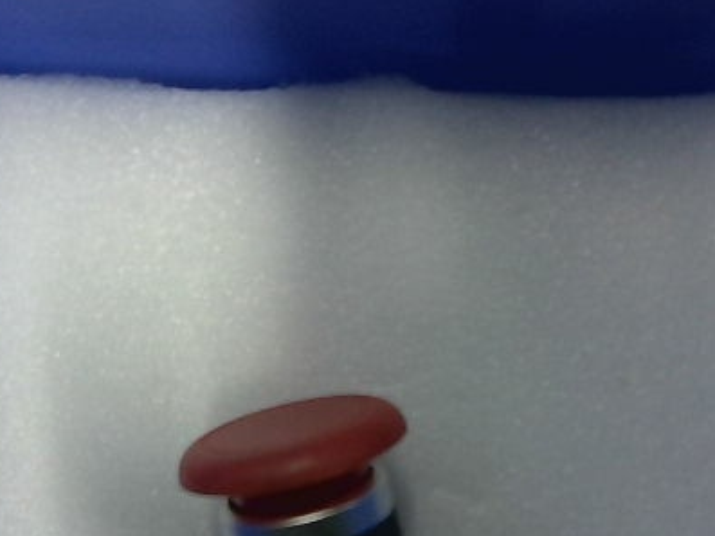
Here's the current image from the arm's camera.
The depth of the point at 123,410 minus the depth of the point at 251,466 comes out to 2.4cm.
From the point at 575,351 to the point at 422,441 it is 3.3cm.
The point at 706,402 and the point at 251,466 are 8.8cm apart.
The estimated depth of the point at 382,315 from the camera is 15.9cm.
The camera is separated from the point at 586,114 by 16.1cm.
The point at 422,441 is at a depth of 15.9cm.
